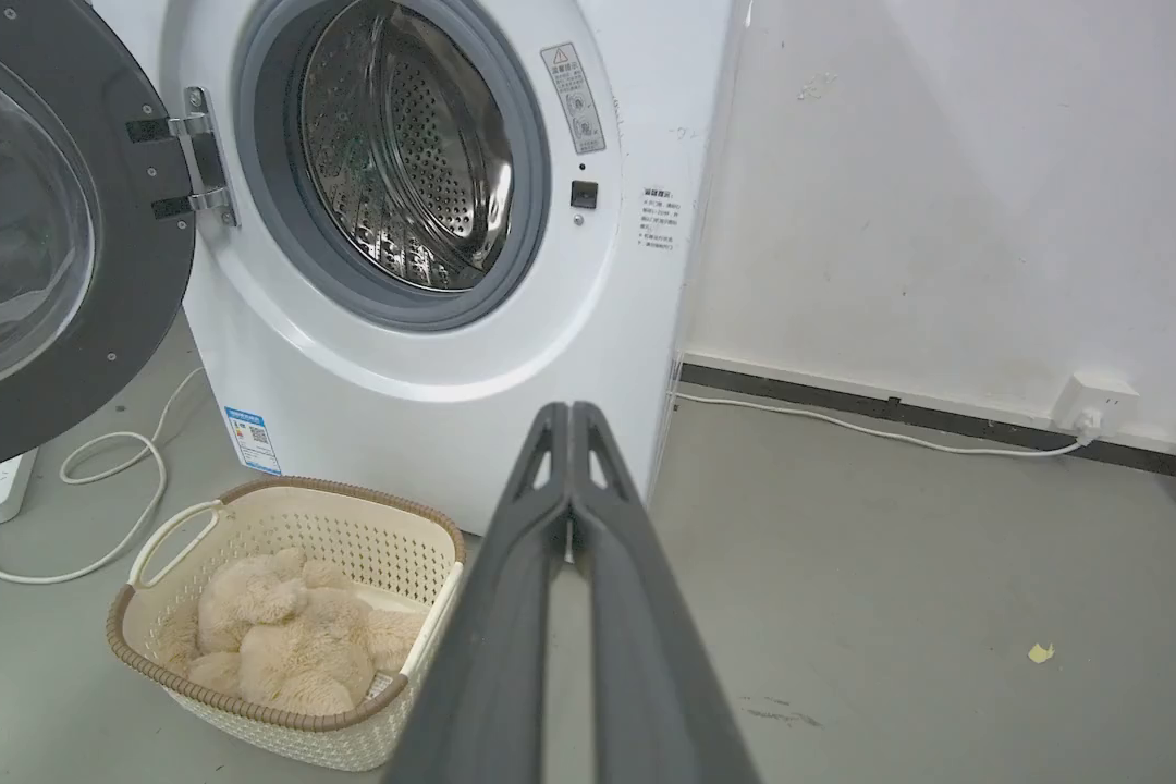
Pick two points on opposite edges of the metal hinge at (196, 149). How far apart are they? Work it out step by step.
Actual span ≈ 11.6 cm
Edge pixels: (184, 95), (211, 210)
Span in pixels = √((211 − 184)² + (210 − 95)²) = 118 px
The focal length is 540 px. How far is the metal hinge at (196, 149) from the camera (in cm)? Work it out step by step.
Distance = focal length × actual span ÷ span in pixels = 540 × 11.6 ÷ 118 = 53.1 cm
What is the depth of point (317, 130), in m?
0.617
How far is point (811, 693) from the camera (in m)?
0.586
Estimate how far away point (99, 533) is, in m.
0.732
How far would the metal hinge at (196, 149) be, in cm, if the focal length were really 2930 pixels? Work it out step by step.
Distance = focal length × actual span ÷ span in pixels = 2930 × 11.6 ÷ 118 = 288.0 cm
